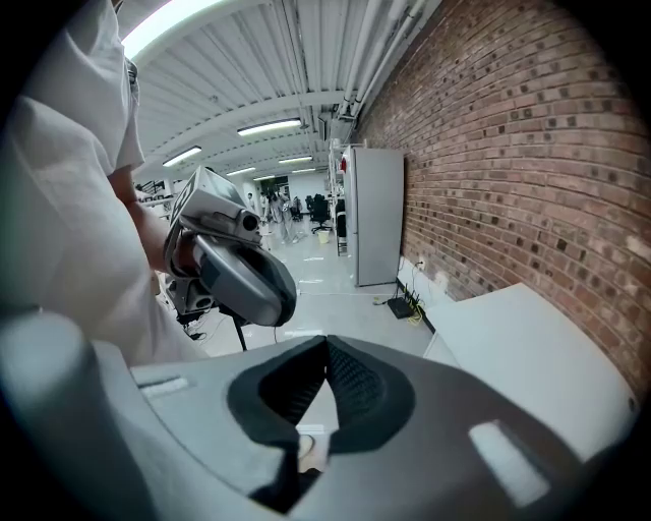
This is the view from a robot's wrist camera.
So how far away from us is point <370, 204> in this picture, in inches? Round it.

56 inches.

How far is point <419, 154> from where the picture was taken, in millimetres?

1068 millimetres.

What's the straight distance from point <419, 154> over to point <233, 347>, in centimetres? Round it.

234 centimetres.

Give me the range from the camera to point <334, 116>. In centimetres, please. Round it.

232 centimetres.

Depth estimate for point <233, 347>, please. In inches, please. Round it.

43 inches.

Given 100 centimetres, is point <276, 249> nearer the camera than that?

No.

